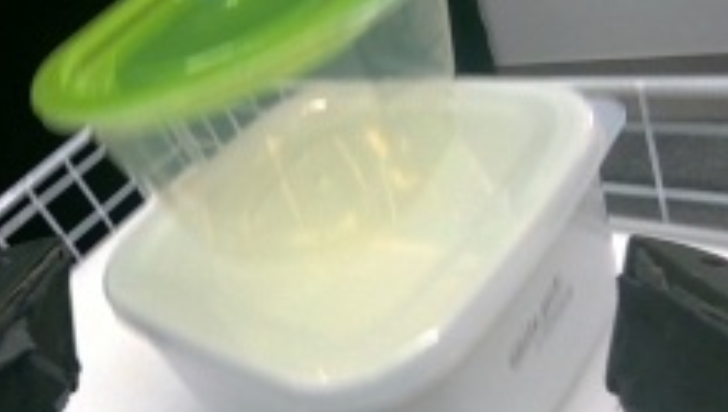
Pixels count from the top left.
Quick one: depth of the surface at x=364, y=393?
=> around 14.1 centimeters
Quick one: depth of the tub at pixel x=377, y=337?
=> around 14.9 centimeters
Quick one: depth of the surface at x=54, y=31?
=> around 114.1 centimeters
Quick one: depth of the surface at x=485, y=377?
=> around 16.0 centimeters
Quick one: depth of the surface at x=133, y=255?
=> around 21.3 centimeters
Quick one: depth of the surface at x=377, y=298?
=> around 16.1 centimeters
